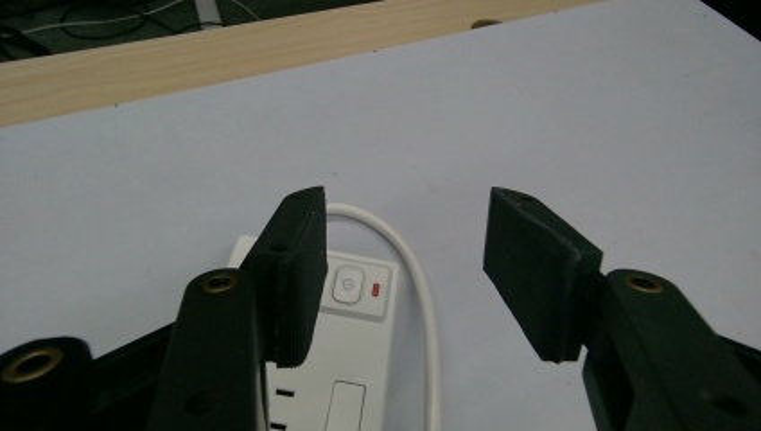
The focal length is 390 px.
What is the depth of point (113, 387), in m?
0.065
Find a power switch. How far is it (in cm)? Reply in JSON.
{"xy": [347, 399], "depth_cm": 16.4}
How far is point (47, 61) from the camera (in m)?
0.314
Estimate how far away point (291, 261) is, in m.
0.077
